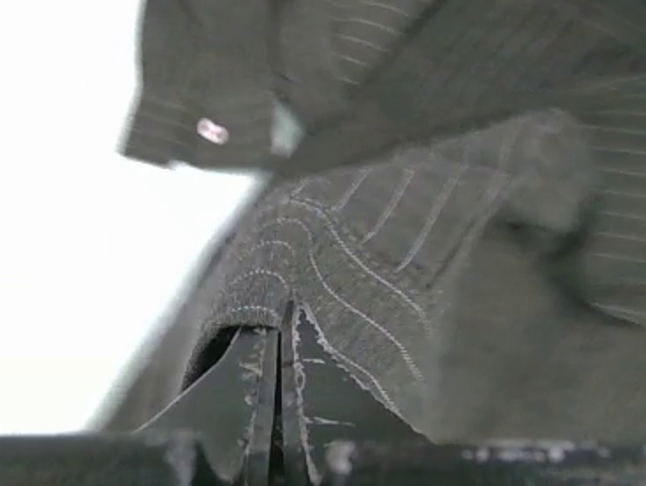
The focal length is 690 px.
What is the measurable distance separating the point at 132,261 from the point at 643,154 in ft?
1.00

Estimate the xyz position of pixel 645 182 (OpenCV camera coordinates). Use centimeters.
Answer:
(17.3, -3.3, 37.5)

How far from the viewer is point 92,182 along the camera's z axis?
44.2 centimetres

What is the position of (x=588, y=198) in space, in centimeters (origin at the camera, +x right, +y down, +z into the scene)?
(14.3, -2.5, 37.6)

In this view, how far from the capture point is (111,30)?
18.25 inches

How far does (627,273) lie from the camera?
1.206ft

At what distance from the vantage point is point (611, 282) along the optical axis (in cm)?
36.9

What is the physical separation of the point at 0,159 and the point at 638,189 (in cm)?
39.9

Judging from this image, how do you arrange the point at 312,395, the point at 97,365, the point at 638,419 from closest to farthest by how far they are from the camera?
the point at 312,395 → the point at 638,419 → the point at 97,365

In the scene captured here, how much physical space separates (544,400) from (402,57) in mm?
214

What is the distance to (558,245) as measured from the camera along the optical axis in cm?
37.7

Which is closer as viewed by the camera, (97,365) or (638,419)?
(638,419)

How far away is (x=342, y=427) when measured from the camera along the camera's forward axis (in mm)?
82

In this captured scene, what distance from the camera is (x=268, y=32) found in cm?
41.4

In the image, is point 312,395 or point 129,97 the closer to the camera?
point 312,395

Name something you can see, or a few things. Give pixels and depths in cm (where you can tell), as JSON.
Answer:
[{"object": "buttoned cuff", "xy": [203, 110], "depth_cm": 43.3}, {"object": "pinstriped cloth", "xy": [317, 268]}]

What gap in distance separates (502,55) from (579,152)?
78mm

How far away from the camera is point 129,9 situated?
465 millimetres
